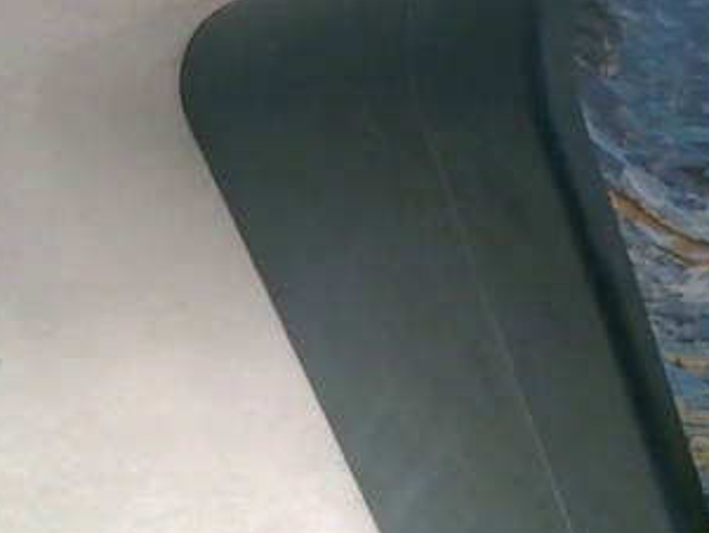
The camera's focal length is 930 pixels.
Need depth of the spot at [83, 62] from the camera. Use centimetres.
11.8 cm
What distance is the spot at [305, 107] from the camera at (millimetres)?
97 mm
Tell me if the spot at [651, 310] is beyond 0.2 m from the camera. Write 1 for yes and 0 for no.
0
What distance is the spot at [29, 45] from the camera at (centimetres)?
11.5 cm
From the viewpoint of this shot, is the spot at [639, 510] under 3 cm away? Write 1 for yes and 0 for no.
0
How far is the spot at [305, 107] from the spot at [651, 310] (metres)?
0.042 m
